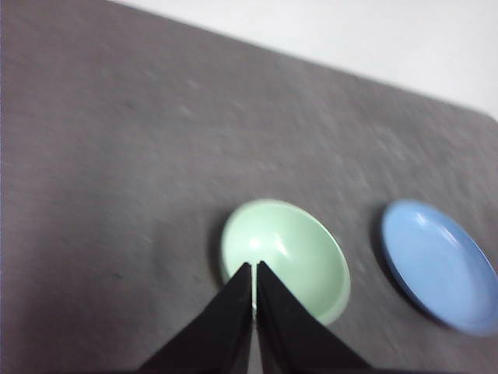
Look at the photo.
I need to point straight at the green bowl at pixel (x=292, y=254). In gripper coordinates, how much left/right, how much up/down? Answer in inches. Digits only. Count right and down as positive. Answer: (1.6, 5.6)
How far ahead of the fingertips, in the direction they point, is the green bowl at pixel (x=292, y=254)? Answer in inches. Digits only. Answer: 9.7
